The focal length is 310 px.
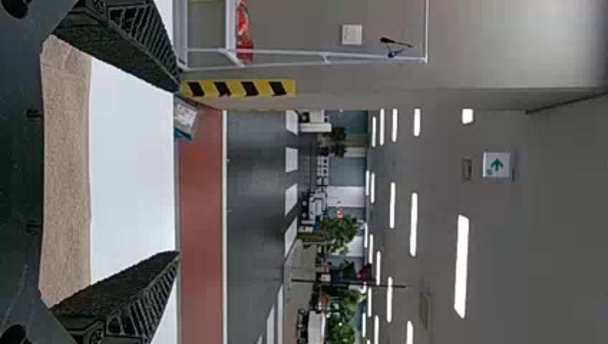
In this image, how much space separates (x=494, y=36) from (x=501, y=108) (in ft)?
2.756

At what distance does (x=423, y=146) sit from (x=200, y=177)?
4.518 meters

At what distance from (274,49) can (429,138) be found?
4220mm

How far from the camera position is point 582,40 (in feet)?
5.957

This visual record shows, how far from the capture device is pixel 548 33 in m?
1.833

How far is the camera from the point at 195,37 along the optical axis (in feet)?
6.802

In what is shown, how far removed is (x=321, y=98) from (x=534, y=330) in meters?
2.513

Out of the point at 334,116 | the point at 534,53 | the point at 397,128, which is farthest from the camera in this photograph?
the point at 334,116

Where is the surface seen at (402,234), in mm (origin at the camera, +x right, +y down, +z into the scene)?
(2357, 1532, 7457)

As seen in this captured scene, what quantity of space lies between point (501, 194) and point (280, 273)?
14.523ft

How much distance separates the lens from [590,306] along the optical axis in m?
1.954

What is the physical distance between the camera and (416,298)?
5977mm

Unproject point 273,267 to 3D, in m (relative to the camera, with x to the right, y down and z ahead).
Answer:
(-0.551, 1.722, 5.527)

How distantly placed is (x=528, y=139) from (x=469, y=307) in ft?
7.111

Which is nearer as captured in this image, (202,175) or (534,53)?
(534,53)

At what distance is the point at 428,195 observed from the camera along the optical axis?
5.459 meters

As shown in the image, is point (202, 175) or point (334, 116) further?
point (334, 116)

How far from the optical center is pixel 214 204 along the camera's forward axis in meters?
2.867

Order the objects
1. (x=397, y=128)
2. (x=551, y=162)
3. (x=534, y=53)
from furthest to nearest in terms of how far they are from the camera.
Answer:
(x=397, y=128)
(x=551, y=162)
(x=534, y=53)

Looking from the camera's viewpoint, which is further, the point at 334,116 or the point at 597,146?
the point at 334,116

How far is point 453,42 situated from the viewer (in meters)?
1.888

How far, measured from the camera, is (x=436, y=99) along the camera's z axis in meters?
2.261

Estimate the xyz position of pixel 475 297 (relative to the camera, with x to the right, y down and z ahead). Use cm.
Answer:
(196.1, 145.4, 352.7)
